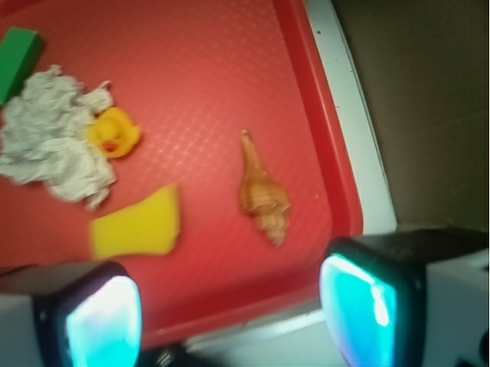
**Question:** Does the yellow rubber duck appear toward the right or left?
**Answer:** left

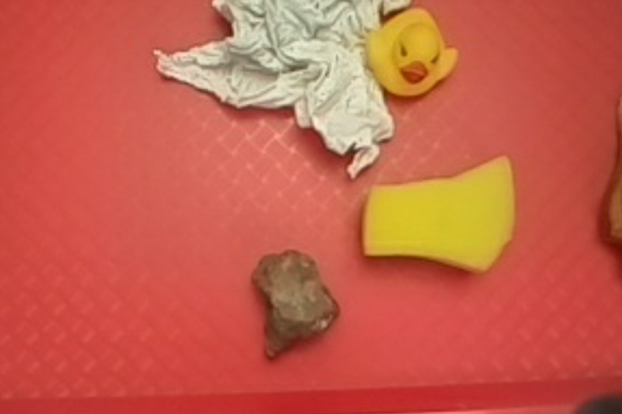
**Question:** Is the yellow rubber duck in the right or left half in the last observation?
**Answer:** right

